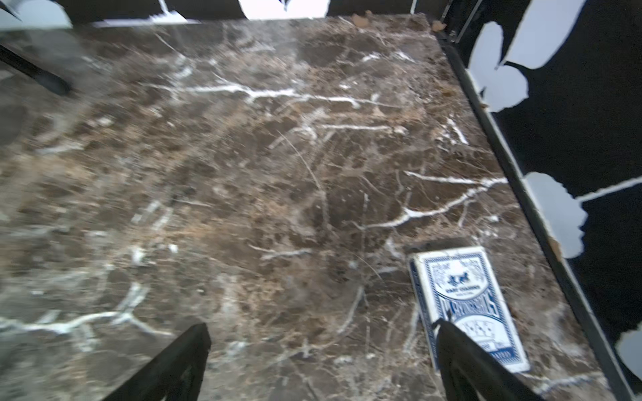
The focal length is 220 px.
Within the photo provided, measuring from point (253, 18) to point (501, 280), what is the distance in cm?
45.4

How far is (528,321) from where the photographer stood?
0.201m

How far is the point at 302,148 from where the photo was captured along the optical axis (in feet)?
0.855

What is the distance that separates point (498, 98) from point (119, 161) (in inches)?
19.71

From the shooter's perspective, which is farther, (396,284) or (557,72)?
(557,72)

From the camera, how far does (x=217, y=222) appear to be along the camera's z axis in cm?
22.2

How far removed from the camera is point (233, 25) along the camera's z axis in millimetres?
337

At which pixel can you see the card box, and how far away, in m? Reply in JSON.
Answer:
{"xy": [465, 305], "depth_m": 0.187}

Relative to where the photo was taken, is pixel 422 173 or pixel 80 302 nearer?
pixel 80 302

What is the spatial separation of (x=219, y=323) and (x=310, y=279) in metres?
0.083

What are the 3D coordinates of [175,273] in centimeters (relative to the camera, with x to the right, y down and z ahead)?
(-12.8, 5.6, 20.2)

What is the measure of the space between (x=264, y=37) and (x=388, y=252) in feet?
1.076

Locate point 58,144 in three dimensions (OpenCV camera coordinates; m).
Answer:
(-0.279, -0.062, 0.242)

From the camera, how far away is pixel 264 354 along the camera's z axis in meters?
0.183

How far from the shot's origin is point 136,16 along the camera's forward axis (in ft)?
1.095

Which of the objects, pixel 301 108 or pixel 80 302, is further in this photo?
pixel 301 108

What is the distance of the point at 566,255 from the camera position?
0.264 metres

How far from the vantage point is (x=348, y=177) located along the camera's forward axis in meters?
0.250
